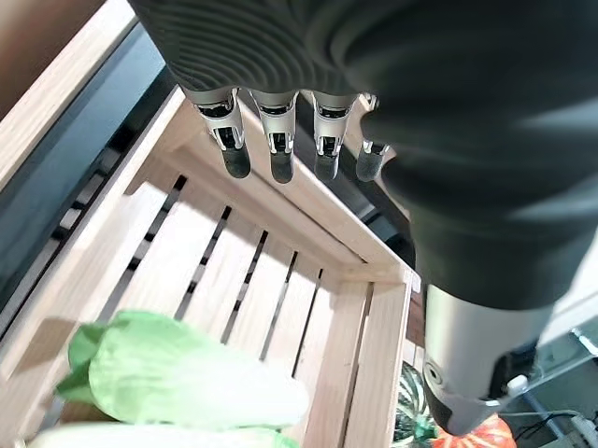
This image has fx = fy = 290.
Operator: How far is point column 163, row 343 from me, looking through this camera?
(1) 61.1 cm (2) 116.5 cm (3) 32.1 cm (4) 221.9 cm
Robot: 3
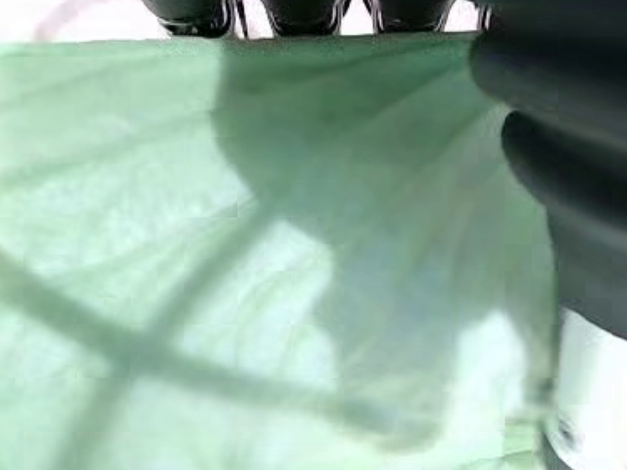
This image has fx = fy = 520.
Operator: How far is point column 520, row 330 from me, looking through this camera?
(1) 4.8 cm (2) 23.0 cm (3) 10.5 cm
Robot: 3
